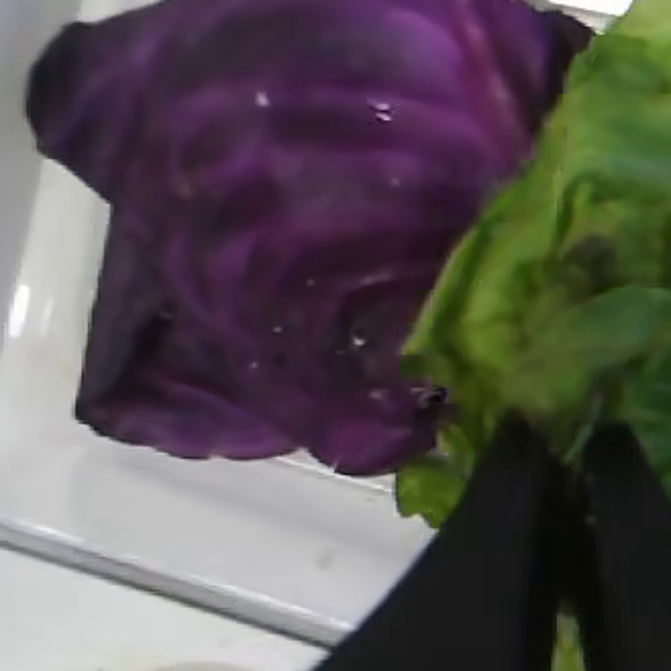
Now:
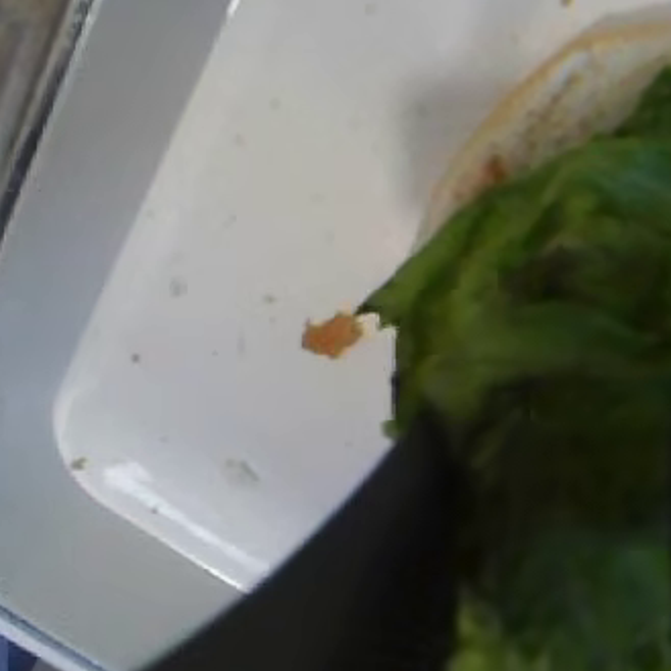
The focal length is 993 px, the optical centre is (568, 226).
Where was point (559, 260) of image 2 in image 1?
moved
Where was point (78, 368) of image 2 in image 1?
out of view
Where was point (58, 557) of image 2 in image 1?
out of view
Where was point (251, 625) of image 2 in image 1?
on the gripper
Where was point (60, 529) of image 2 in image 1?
out of view
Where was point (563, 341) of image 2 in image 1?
moved
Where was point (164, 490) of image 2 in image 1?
out of view
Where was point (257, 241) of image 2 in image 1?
out of view
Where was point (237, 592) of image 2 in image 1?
out of view
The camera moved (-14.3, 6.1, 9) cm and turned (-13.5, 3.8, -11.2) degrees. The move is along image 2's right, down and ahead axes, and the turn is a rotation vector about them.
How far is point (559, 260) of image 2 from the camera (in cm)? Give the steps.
Same point in image 1: it moved, so can't triangulate
Depth by eye ≈ 12.4 cm
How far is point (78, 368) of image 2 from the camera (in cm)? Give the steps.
Same point in image 1: out of view, so can't triangulate
Depth by eye ≈ 19.3 cm
